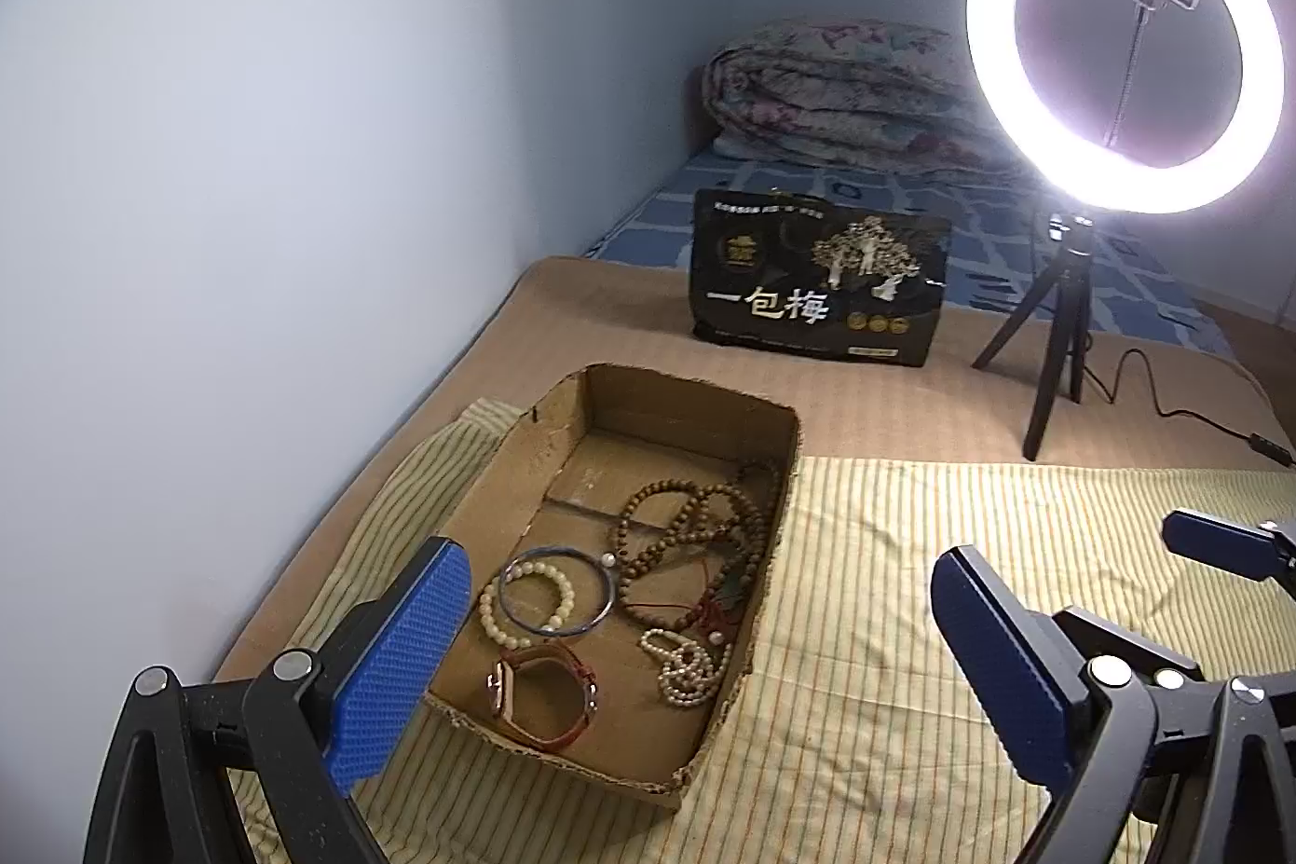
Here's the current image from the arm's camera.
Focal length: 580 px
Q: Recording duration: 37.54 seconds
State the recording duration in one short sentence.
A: The recording lasts 37.54 seconds.
Q: The folded quilt at x=843, y=96 to the yellow striped cloth at x=880, y=637, how far? I need it in m.
A: About 1.04 m
Q: How much does the black snack bag at x=820, y=292 measure along its longest side? I need it in m.
A: About 0.24 m
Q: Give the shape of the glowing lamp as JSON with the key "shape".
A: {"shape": "ring"}
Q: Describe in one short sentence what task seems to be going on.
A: A robot gripper seems to be about to pick up or sort jewelry.
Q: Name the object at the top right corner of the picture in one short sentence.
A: It is a lit ring light.
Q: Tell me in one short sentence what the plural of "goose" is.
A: The plural of "goose" is "geese".
